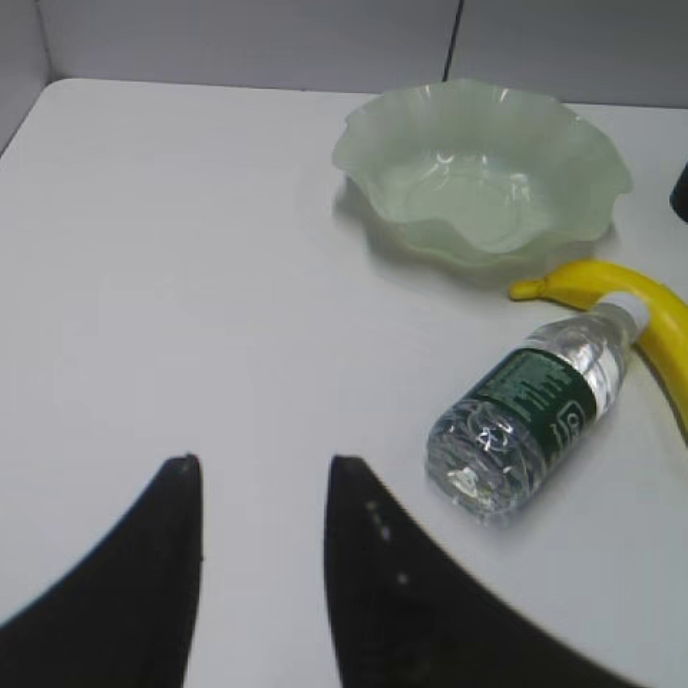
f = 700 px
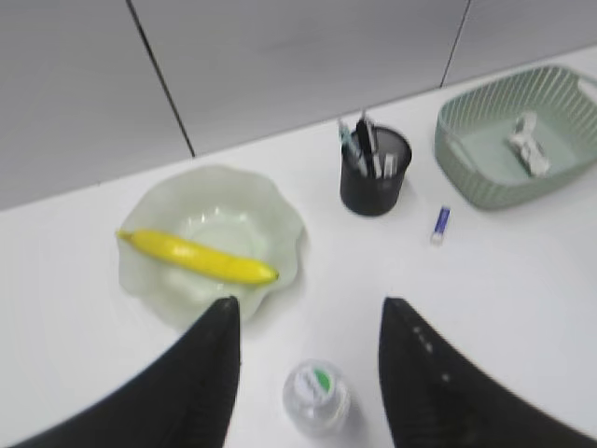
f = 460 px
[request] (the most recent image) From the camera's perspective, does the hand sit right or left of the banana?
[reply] right
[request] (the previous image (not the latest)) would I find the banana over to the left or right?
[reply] right
